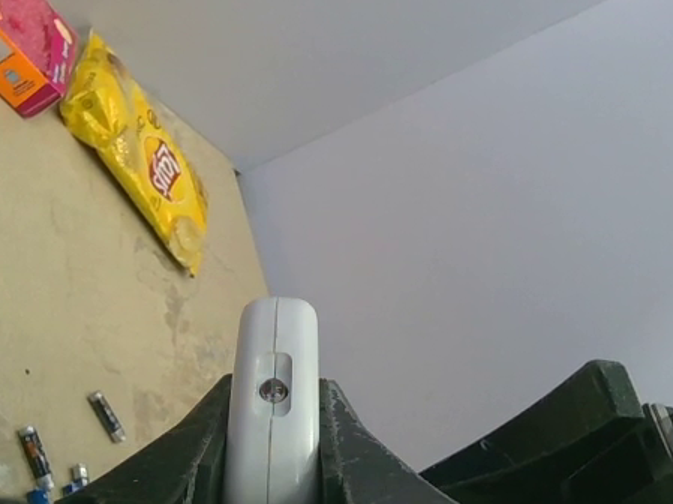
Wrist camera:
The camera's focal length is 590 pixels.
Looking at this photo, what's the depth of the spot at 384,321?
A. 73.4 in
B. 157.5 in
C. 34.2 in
C.
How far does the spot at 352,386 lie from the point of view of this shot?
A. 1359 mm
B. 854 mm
B.
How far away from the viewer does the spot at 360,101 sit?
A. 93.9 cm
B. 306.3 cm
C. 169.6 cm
A.
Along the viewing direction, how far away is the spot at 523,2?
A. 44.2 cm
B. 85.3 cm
B.
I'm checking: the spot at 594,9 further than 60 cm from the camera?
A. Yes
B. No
A.
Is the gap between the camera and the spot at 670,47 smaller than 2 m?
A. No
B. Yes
B.
